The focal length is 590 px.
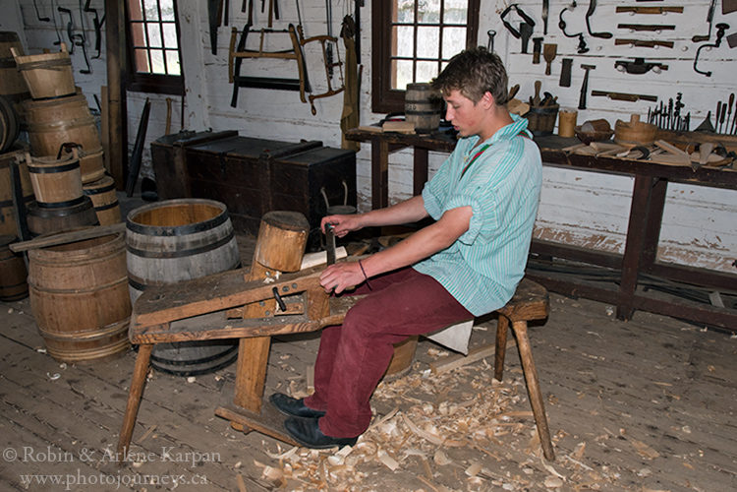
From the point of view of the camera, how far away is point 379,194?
503cm

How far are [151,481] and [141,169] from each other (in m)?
5.94

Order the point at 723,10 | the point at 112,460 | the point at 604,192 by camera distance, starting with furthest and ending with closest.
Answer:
the point at 604,192 > the point at 723,10 > the point at 112,460

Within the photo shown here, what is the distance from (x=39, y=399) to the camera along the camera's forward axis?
3398 millimetres

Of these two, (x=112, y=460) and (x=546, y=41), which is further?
(x=546, y=41)

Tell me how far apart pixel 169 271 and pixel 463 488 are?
1887mm

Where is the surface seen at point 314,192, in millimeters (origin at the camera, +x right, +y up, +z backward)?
(-486, 486, -5348)

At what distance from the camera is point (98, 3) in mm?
7496

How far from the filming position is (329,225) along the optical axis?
9.70ft

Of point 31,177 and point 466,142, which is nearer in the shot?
point 466,142

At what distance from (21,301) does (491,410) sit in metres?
3.70

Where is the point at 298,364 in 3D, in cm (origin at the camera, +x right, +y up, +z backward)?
(-45, -75, -374)

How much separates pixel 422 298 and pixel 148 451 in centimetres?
159

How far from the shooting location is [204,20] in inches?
255

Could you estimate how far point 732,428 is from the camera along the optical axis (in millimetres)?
3074

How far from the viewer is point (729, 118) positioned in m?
4.20

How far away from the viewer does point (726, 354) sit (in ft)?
12.3

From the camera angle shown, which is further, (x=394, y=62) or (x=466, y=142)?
(x=394, y=62)

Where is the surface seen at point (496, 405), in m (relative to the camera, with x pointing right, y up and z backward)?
(0.71, -0.89, -3.27)

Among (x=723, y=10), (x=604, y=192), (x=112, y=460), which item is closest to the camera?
(x=112, y=460)

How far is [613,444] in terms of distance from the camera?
2.98 meters

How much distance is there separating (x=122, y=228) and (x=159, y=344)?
2.54 feet

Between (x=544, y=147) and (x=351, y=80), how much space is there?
7.26ft
